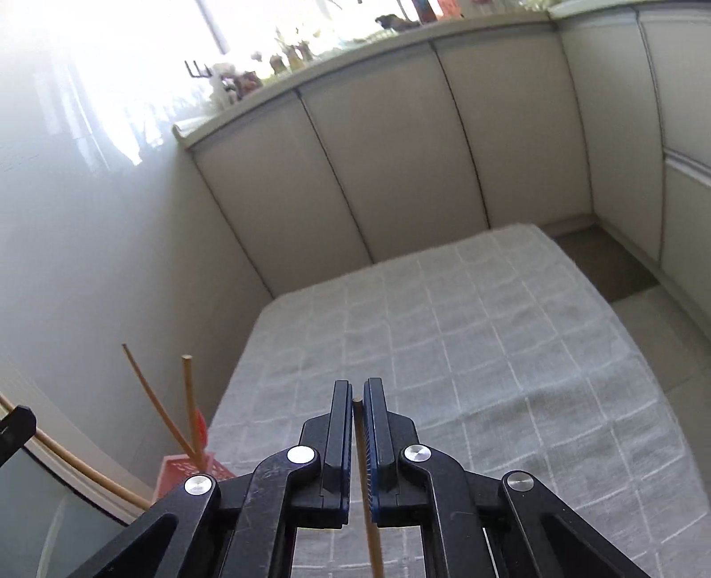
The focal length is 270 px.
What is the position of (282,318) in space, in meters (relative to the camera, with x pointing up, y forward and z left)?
(-0.044, 0.579, 0.141)

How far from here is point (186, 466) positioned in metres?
0.256

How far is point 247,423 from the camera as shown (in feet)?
1.280

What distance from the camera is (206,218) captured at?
833mm

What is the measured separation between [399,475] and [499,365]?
0.985 ft

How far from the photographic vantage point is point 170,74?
70.4 centimetres

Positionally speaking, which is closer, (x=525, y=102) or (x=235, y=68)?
(x=525, y=102)

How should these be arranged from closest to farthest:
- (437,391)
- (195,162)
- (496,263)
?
(437,391), (496,263), (195,162)

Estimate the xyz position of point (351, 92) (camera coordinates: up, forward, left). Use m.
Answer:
(0.557, 0.731, 0.016)

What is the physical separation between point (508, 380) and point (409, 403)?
11.4cm

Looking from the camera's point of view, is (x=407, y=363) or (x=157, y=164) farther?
(x=157, y=164)

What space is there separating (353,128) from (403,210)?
29.5cm

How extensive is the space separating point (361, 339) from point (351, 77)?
2.316ft

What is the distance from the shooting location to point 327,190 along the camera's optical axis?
90.1 centimetres

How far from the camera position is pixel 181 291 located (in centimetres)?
69.0

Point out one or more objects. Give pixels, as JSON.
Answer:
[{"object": "perforated red holder", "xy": [187, 471]}, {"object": "smooth wooden chopstick", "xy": [367, 489]}]

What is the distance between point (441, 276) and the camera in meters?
0.493

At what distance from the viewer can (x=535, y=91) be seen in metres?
0.687
